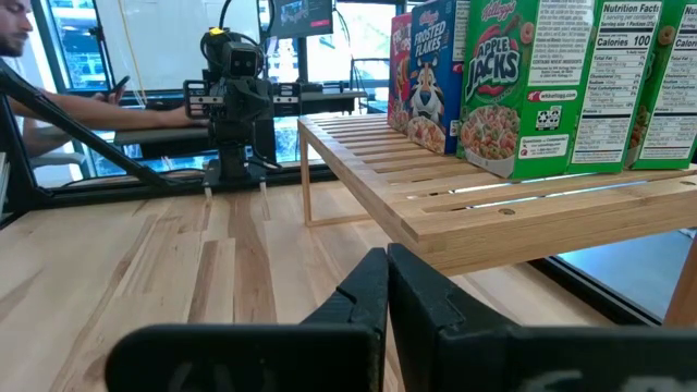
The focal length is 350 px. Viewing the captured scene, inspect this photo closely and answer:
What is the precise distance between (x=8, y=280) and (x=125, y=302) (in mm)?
177

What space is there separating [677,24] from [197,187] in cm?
72.0

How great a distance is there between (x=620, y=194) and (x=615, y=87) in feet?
0.226

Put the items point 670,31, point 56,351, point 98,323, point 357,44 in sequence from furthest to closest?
point 357,44, point 98,323, point 56,351, point 670,31

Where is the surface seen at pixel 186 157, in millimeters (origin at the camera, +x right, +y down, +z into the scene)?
(-494, -113, 1028)

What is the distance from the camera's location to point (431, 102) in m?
0.299

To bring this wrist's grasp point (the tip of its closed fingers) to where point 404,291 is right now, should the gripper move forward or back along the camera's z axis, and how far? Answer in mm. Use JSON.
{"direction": "back", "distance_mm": 30}

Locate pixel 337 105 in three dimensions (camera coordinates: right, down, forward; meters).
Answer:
(-0.064, -0.314, 1.220)

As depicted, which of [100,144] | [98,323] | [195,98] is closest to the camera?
[98,323]

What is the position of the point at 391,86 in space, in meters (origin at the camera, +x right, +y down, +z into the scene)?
(0.041, -0.126, 0.408)

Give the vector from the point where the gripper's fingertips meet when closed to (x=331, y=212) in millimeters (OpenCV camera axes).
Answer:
(-52, 11, 502)

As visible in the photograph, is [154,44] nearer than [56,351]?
No

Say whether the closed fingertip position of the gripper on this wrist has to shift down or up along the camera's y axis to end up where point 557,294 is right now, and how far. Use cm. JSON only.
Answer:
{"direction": "down", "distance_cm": 9.3}

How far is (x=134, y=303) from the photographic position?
1.260 feet

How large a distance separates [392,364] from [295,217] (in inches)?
13.50

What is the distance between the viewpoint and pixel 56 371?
0.298m

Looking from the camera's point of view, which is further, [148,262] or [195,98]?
[195,98]

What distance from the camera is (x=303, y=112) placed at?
116.4 cm

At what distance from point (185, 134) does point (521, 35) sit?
98.6 cm

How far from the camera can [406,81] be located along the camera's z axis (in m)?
0.362

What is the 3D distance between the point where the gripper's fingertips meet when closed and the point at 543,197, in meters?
0.136

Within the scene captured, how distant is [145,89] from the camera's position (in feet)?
9.880

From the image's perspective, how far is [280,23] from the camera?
149.2 cm

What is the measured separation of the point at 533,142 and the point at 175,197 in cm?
66.1

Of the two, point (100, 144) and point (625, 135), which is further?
point (100, 144)

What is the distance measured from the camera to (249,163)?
78.7 centimetres

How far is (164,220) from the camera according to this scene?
1.937 feet
